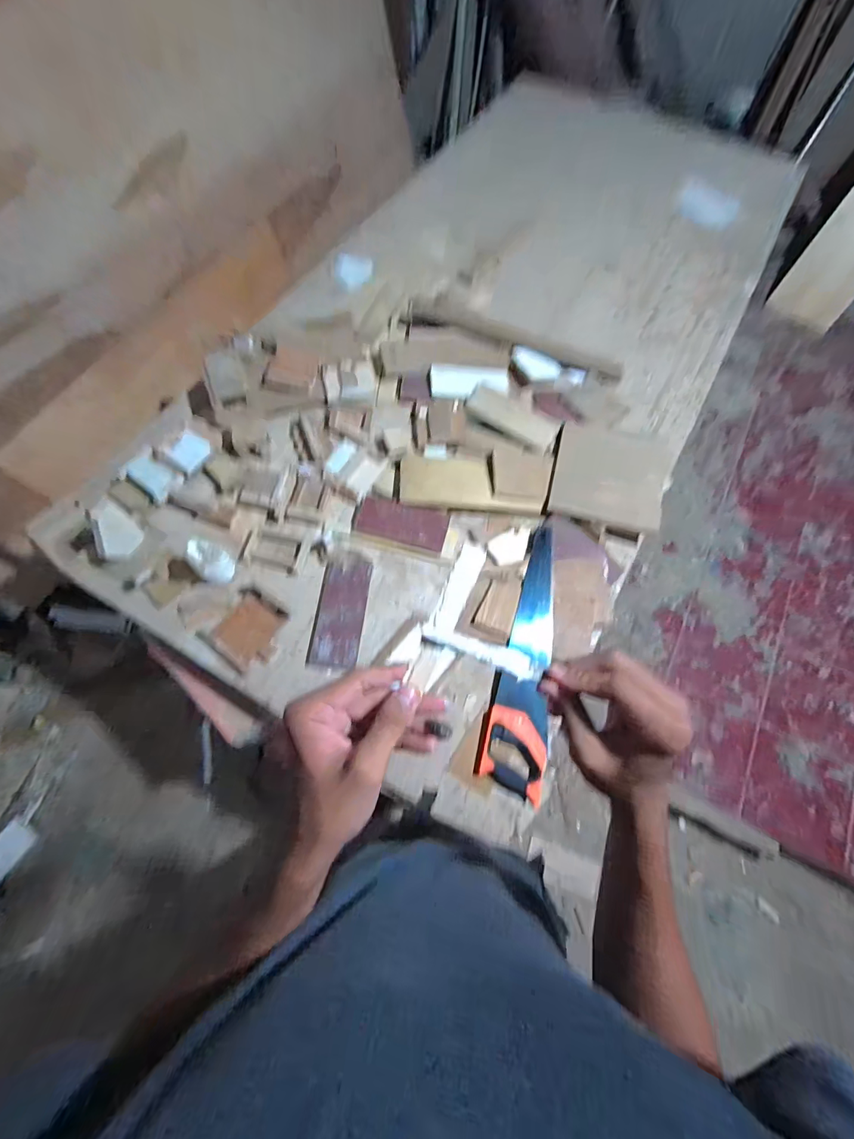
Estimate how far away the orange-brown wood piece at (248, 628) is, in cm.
89.7
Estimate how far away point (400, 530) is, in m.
0.971
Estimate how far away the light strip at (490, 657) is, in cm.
32.2
